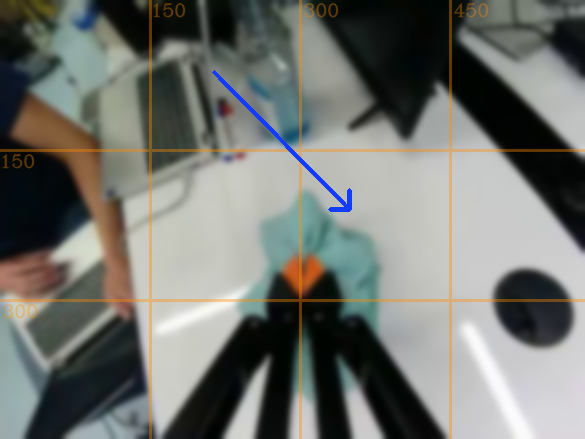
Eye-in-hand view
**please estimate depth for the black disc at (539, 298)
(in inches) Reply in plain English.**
Judging by eye, the black disc at (539, 298) is 9.9 inches from the camera.

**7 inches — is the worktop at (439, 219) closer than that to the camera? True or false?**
false

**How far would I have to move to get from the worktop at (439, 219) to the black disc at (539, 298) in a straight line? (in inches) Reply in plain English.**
The direct distance between the worktop at (439, 219) and the black disc at (539, 298) works out to 5.6 inches.

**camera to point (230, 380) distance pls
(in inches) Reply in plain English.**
From the lens, point (230, 380) is about 3.7 inches away.

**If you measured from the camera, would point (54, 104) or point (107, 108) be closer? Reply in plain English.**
Comparing how far point (54, 104) and point (107, 108) are from the camera, the nearer is point (107, 108).

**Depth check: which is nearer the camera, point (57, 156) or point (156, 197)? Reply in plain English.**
Between point (57, 156) and point (156, 197), the one more in the foreground is point (156, 197).

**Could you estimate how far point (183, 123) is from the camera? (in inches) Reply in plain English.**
From the viewpoint of this photo, point (183, 123) is 16.0 inches away.

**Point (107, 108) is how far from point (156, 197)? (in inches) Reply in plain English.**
Measured in 3D, the distance from point (156, 197) to point (107, 108) is 10.5 inches.

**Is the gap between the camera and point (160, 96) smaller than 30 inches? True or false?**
true

